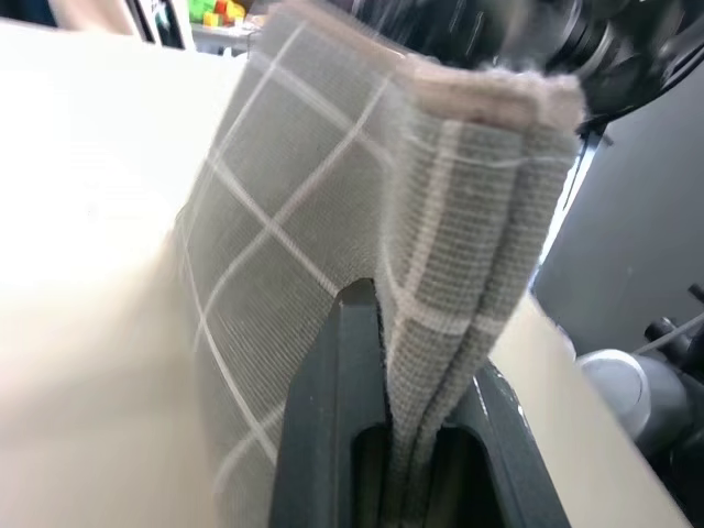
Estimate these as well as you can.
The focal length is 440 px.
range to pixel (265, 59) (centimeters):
14.4
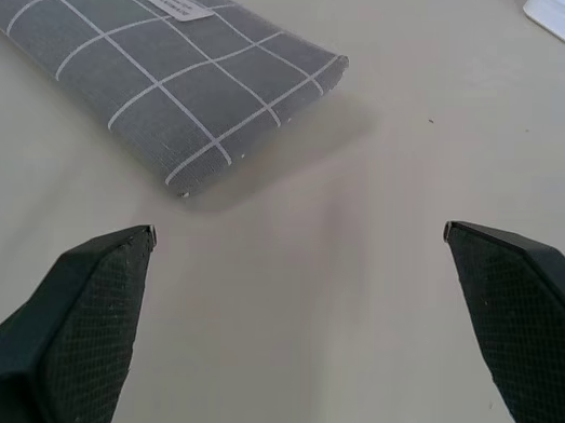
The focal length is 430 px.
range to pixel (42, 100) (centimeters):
23.6
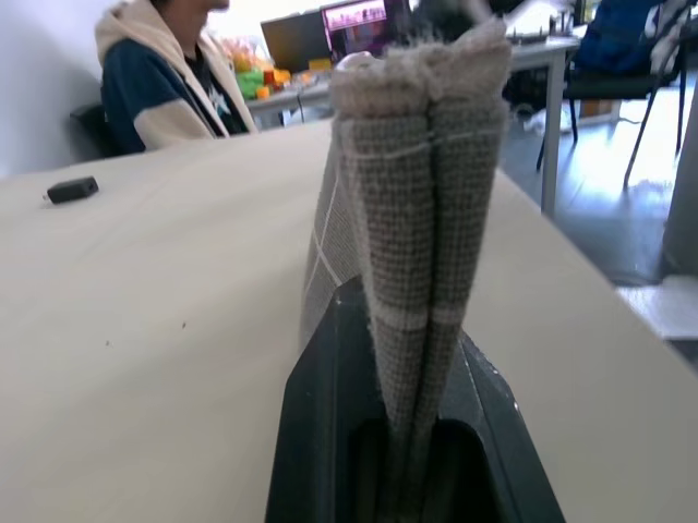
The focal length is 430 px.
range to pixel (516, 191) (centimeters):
37.4
